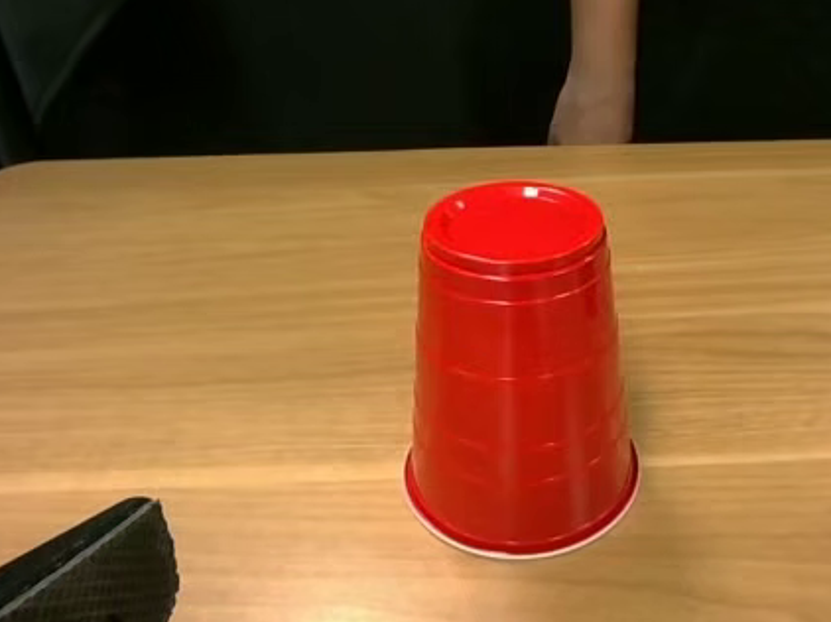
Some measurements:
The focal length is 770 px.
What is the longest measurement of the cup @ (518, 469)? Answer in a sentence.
The object referred to as the cup @ (518, 469) is roughly 13.5 cm long.
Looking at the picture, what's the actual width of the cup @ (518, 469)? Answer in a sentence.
The real-world width of the cup @ (518, 469) is close to 7.1 cm.
